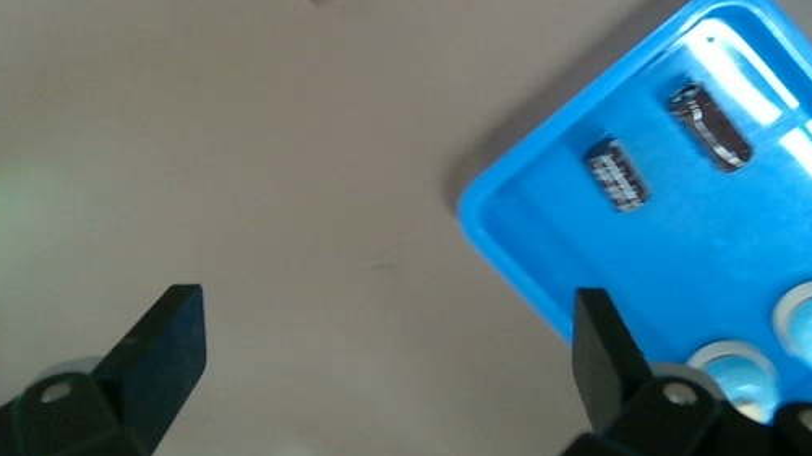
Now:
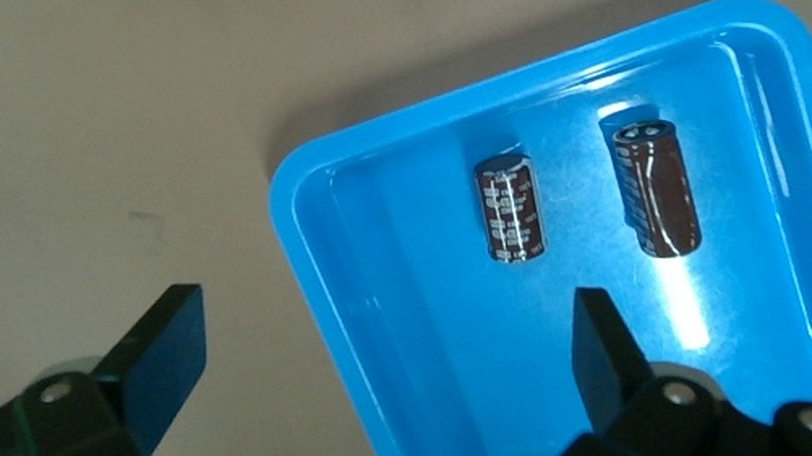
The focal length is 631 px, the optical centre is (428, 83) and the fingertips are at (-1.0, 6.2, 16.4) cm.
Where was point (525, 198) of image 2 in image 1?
[624, 166]
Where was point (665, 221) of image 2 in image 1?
[723, 147]
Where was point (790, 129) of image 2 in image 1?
[783, 63]
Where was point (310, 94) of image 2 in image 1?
[460, 151]
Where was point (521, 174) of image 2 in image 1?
[614, 152]
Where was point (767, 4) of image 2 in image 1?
out of view
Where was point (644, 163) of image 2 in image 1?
[692, 115]
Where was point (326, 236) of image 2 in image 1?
[507, 239]
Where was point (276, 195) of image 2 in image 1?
[464, 223]
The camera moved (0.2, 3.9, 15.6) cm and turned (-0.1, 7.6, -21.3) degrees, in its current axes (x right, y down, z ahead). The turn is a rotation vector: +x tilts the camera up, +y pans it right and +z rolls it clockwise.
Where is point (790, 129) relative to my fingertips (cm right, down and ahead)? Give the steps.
Match in image 1: (783, 63)
Lens distortion: small
Without the rotation = (783, 63) rotated by (0.1, -7.6, 21.3) degrees = (666, 171)
Shift in x = 666 - 790 = -124 px
Pixels from centre = 666 - 428 = 238 px
Depth = (focal length * move right - pixels from centre * move ahead) / shift = (631 * 0.2 - 238 * 15.6) / (-124) = (126.2 - 3712.8) / (-124) = -3586.6 / (-124) = 28.9 cm
Right of the camera: about 16.8 cm
Down from the camera: about 2.1 cm
Offset = (right, down, depth) - fingertips = (16.8, 2.1, 28.9) - (-1.0, 6.2, 16.4) = (17.8, -4.1, 12.5) cm
Would closing now pinch that exact spot? no
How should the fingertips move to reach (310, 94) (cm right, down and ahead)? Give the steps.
Match in image 1: (460, 151)
Lens distortion: small
Without the rotation = (460, 151) rotated by (0.1, -7.6, 21.3) degrees = (351, 142)
Shift in y = 142 - 94 = 48 px
Pixels from centre = 142 - 83 = 59 px
Depth = (focal length * move down - pixels from centre * move ahead) / shift = (631 * 3.9 - 59 * 15.6) / 48 = (2460.9 - 920.4) / 48 = 1540.5 / 48 = 32.1 cm
Right of the camera = (x - centre x) * depth / focal length = (310 - 428) * 32.1 / 631 = -6.0 cm
Down from the camera = (y - centre y) * depth / focal length = (94 - 83) * 32.1 / 631 = 0.6 cm
Offset = (right, down, depth) - fingertips = (-6.0, 0.6, 32.1) - (-1.0, 6.2, 16.4) = (-5.0, -5.6, 15.7) cm
Would closing now pinch that exact spot? no
